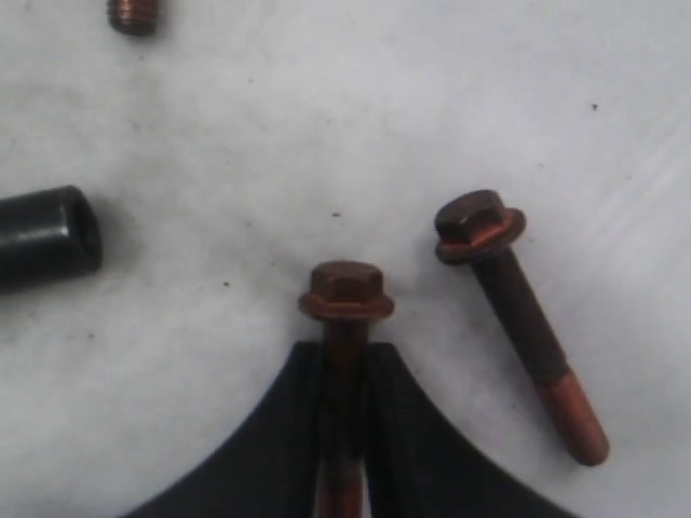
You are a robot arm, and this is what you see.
Operator: How far away does point (586, 351) sit from the point where this was shot? Answer in mm.
Robot: The camera is 134 mm from point (586, 351).
Operator: Is the black sleeve nearer to the point the photo was taken from than point (673, 173)? (yes/no)
Robot: yes
Operator: Report the point-to-point distance between point (258, 354) and point (280, 30). Answer in mm.
Robot: My estimate is 70 mm.
Operator: Find a bolt. Give the pixel, then the depth in mm.
Robot: (346, 294), 107 mm
Operator: I want to know how far the white bench at pixel (324, 130) is from the camera. Answer in mm.
Robot: I'd estimate 116 mm.
